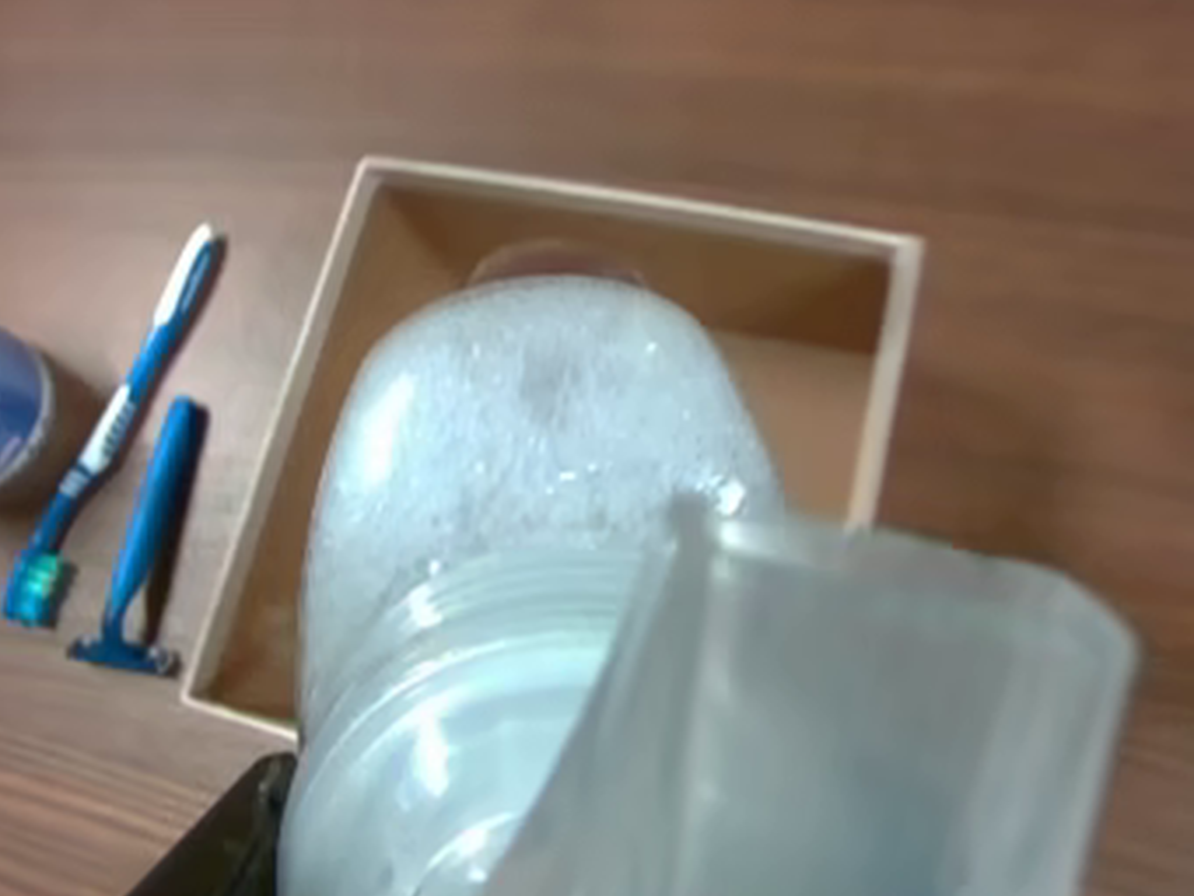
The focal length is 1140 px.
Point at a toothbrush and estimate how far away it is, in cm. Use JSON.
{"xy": [43, 572], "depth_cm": 46.5}
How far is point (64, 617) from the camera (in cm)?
46.6
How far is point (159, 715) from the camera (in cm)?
44.5
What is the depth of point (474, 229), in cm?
41.2
